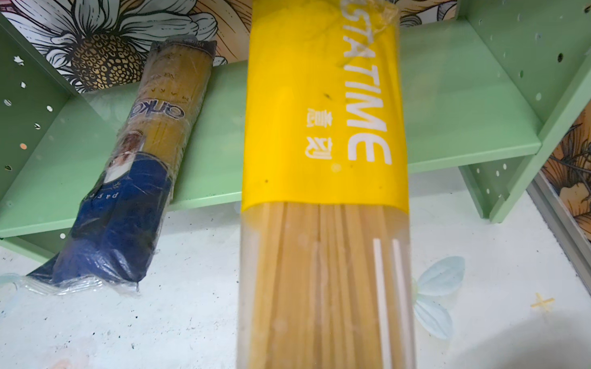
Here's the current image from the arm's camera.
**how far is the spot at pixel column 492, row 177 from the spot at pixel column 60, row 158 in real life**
They're about 0.469 m apart.

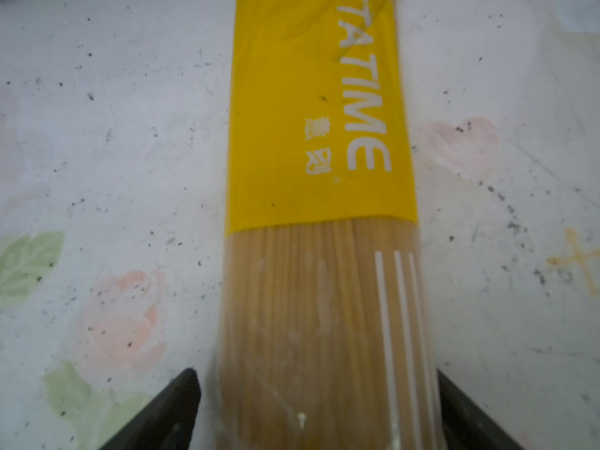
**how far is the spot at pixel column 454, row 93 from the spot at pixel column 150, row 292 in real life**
They're about 0.173 m apart.

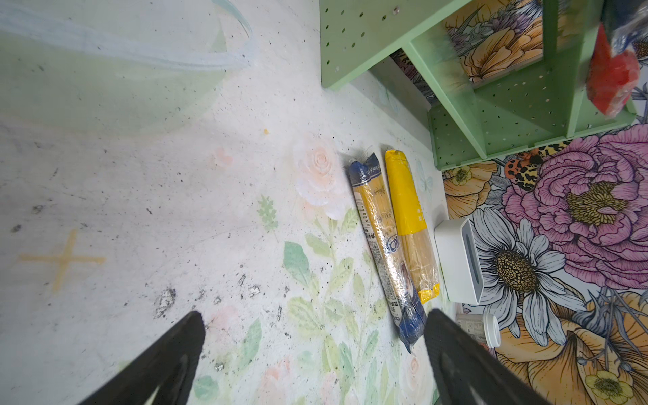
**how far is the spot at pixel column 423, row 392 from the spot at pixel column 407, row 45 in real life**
They're about 0.510 m apart.

